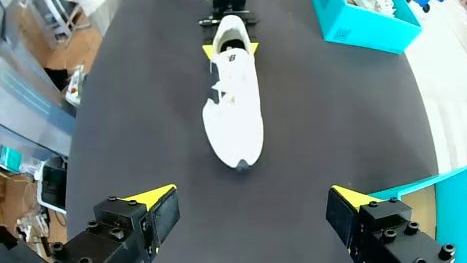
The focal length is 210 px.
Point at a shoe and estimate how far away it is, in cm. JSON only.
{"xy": [232, 117], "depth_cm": 35.3}
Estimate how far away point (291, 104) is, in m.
0.453
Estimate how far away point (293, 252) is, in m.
0.335
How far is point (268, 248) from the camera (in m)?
0.336
